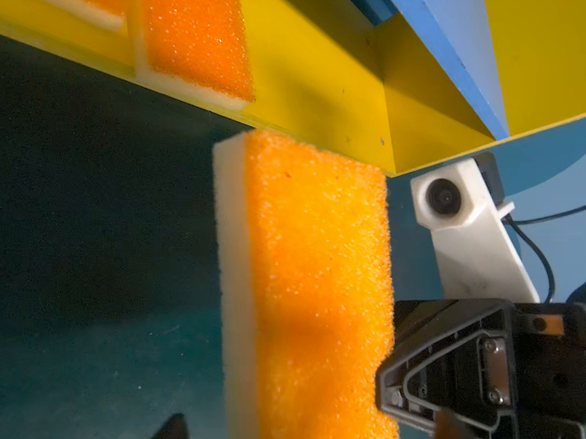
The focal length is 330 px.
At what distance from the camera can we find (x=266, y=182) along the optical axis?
3.82 inches

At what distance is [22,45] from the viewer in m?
0.157

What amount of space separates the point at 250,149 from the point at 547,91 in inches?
14.16

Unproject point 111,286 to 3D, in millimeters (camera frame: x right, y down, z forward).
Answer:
(-89, 31, 166)

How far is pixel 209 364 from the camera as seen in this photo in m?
0.197

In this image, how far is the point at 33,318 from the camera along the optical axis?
0.142 metres

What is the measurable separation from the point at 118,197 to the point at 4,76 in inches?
2.49

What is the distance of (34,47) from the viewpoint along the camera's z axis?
0.160 m

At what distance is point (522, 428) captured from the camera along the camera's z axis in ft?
0.462

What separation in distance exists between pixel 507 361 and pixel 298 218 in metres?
0.119

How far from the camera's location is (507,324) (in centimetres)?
14.8

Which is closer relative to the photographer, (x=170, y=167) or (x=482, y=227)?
(x=482, y=227)

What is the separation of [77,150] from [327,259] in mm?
135

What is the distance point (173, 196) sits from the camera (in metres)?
0.198

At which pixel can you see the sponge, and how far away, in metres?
[315,293], 0.107 metres

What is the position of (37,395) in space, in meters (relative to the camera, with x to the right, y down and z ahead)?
(-0.105, 0.068, 0.138)

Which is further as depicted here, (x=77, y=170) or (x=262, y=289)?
(x=77, y=170)

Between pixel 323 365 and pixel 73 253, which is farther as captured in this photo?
pixel 73 253
